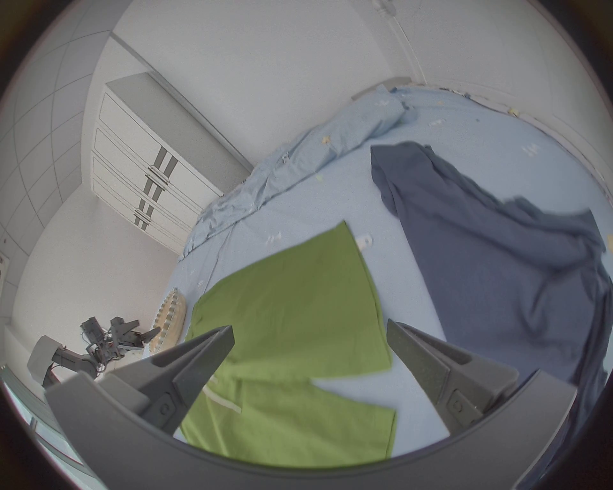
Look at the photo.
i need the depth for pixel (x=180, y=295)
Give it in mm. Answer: 496 millimeters.
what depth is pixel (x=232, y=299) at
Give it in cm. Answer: 33.9 centimeters.
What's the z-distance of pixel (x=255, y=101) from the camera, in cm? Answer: 107.7 centimeters.
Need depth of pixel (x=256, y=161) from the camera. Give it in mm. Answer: 1527 millimeters.
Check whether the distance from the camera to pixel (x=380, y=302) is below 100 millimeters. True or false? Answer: False.
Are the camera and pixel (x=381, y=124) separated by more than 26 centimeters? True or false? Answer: True.
